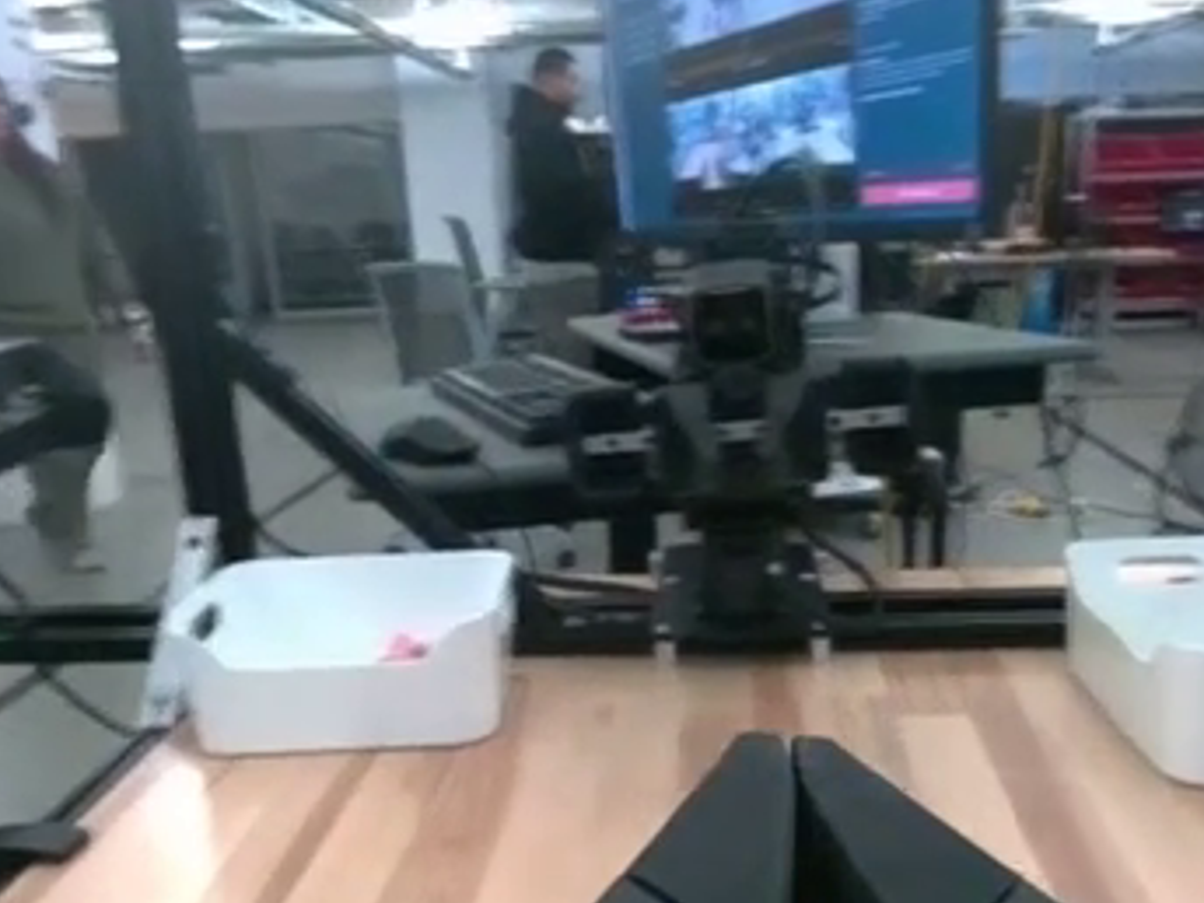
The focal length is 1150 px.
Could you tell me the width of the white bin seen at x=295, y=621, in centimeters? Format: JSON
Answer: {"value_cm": 18.3}
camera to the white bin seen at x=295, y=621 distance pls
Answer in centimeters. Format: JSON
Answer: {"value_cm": 75.0}
